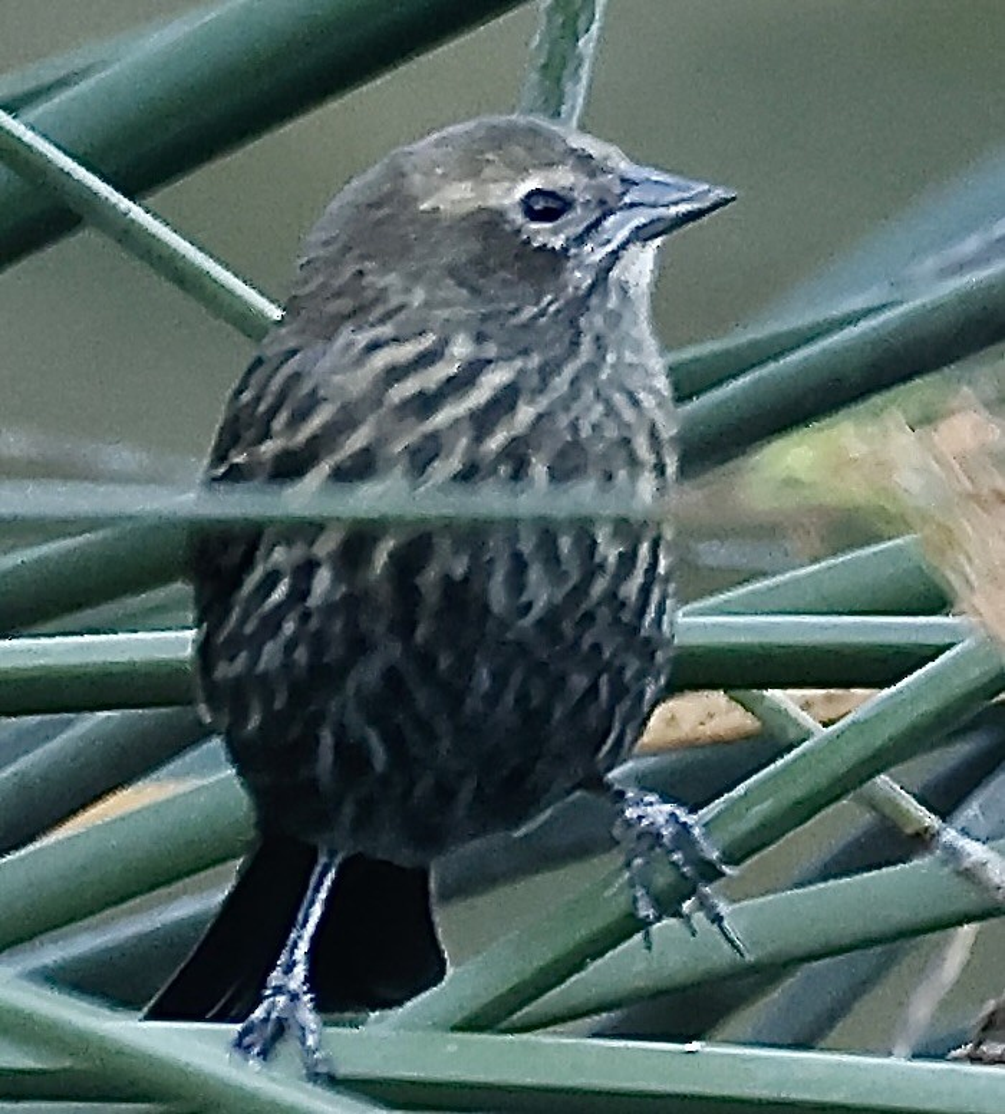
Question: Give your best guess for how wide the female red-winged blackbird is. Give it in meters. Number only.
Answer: 0.055

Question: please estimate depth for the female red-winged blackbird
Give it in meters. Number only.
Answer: 0.441

